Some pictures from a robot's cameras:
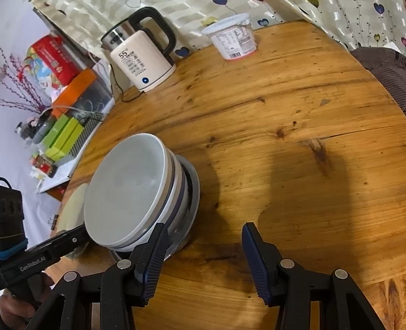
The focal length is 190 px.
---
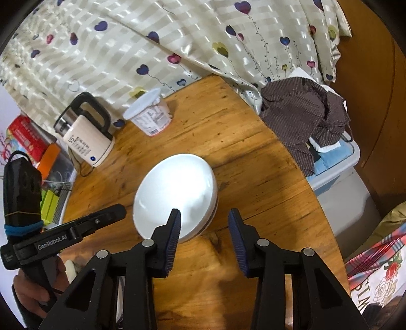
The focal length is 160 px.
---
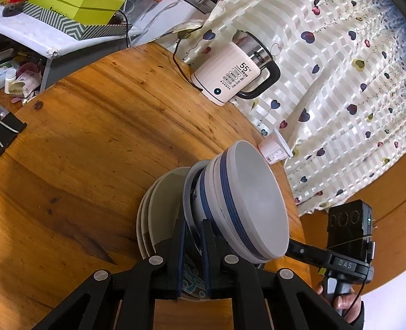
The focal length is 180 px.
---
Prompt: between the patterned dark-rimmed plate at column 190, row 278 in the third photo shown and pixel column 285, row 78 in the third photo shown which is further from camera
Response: Pixel column 285, row 78 in the third photo shown.

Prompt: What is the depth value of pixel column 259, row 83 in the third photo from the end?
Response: 27.8 cm.

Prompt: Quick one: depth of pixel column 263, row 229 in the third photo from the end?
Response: 14.9 cm.

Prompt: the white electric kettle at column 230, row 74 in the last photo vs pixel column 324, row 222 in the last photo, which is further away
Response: Pixel column 324, row 222 in the last photo.

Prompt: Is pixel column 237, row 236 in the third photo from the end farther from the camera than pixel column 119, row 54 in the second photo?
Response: No.

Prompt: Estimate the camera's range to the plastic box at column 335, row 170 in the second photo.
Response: 42.6 cm.

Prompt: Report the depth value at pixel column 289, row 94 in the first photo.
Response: 22.7 cm.

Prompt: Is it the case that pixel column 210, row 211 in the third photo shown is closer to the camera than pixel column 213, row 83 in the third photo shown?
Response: Yes.

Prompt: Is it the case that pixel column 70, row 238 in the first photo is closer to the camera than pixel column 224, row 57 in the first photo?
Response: Yes.

